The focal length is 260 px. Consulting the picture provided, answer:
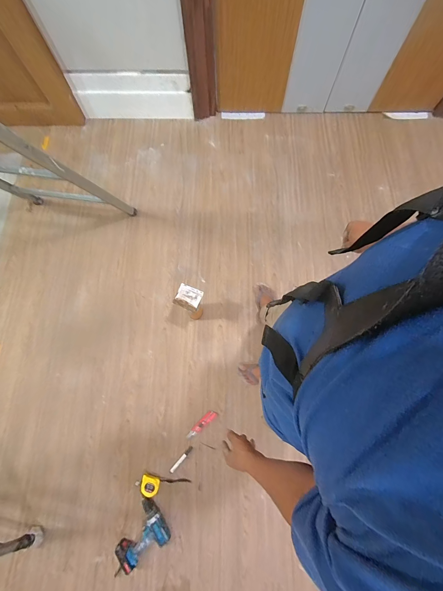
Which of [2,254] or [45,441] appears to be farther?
[2,254]

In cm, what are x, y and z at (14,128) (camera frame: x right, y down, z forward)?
(-134.5, -108.3, 167.8)

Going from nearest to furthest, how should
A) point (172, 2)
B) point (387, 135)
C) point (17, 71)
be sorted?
point (172, 2)
point (17, 71)
point (387, 135)

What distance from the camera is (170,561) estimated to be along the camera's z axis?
41.37 inches

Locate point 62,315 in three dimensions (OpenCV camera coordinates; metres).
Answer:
(-0.843, 0.108, 1.374)

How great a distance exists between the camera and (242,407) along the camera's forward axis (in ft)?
4.05

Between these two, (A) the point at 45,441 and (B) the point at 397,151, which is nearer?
(A) the point at 45,441

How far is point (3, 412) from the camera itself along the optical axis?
48.80 inches

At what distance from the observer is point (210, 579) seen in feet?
3.39

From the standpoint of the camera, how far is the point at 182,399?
124.7 cm

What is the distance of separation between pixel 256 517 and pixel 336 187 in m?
1.74

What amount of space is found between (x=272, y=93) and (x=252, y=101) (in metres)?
0.14

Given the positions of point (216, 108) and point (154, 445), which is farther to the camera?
point (216, 108)

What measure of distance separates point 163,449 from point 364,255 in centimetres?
123.2

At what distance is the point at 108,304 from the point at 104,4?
4.628ft

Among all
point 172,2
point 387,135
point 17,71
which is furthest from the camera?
point 387,135

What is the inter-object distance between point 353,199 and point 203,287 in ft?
3.39

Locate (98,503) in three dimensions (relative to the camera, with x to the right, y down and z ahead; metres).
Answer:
(-0.527, 0.887, 1.103)

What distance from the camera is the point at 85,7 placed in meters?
1.19

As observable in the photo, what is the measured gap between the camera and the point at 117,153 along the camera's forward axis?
1613 millimetres

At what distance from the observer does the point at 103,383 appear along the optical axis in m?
1.28

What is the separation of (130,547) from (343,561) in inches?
50.04

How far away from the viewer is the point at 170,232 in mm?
1475
